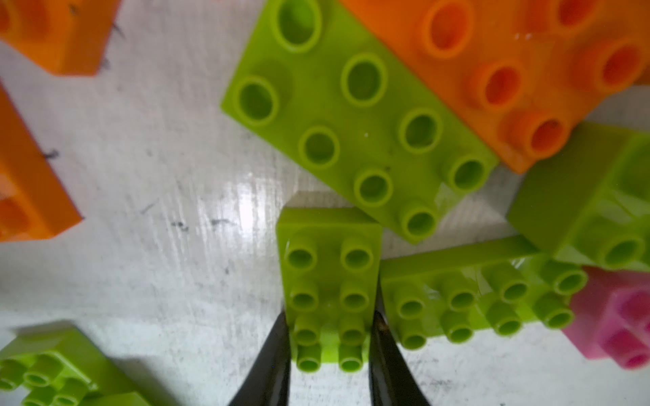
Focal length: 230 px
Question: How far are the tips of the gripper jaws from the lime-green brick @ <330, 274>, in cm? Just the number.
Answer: 3.3

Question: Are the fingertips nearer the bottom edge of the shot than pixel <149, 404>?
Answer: no

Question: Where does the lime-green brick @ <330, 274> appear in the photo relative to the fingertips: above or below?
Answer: above

